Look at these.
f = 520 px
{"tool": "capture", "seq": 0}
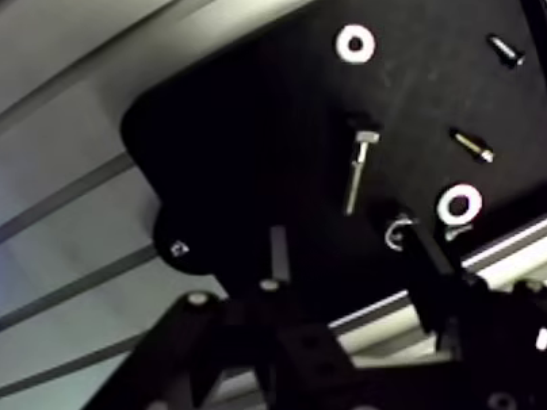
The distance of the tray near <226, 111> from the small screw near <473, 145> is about 11.9 cm.
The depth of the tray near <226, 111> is 23.3 cm.
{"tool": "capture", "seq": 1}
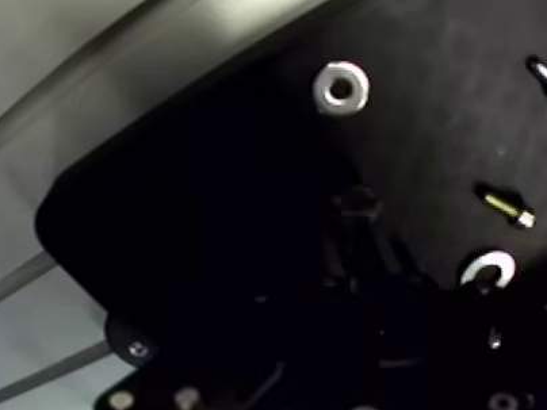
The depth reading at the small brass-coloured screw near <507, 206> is 17.6 cm.
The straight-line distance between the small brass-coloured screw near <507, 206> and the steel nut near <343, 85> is 7.6 cm.
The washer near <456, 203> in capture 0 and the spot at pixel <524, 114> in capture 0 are 5.9 cm apart.
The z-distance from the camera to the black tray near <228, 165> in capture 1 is 16.9 cm.
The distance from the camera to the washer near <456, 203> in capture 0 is 25.9 cm.
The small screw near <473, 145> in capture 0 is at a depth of 23.8 cm.
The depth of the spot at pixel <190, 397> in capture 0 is 11.5 cm.
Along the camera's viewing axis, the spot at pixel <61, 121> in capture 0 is 23.3 cm out.
